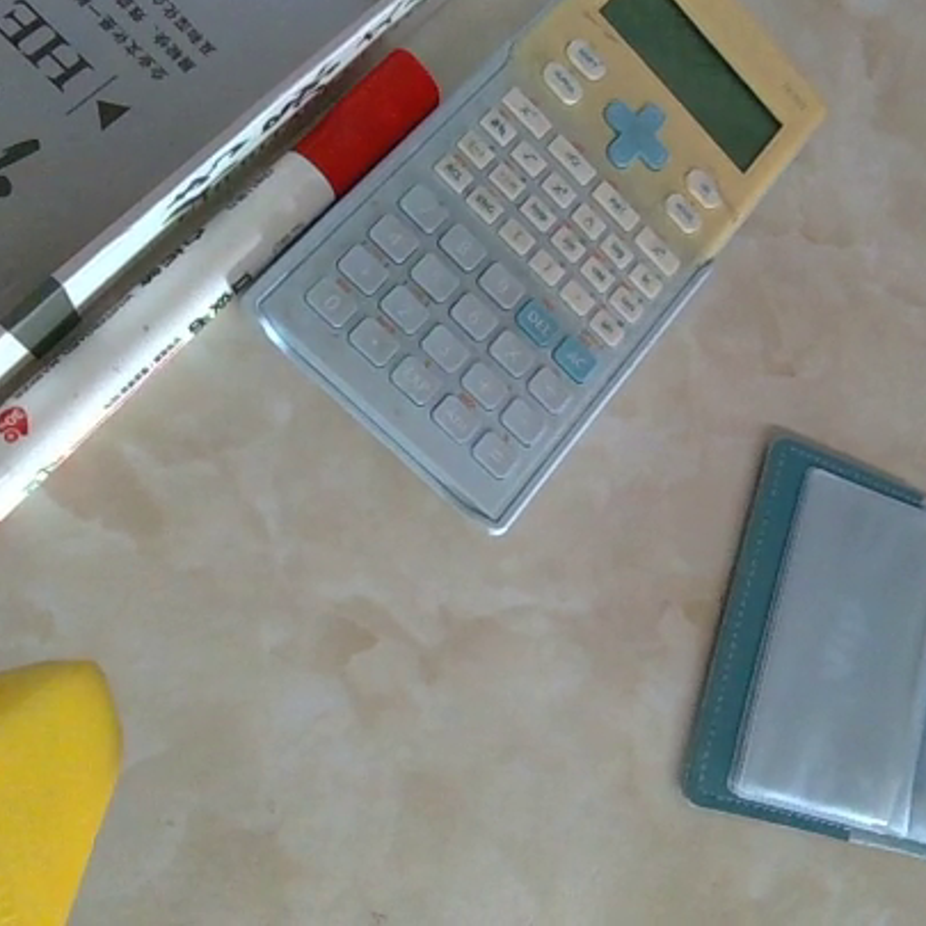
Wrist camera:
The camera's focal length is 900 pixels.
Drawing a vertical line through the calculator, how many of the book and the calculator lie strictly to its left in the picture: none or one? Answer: One.
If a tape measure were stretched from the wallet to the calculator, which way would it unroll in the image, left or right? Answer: Left.
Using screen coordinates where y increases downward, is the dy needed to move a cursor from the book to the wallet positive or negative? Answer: Positive.
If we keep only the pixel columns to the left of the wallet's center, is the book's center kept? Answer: Yes.
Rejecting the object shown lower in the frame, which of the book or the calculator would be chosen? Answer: The book.
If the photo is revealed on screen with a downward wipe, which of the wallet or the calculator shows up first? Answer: The calculator.
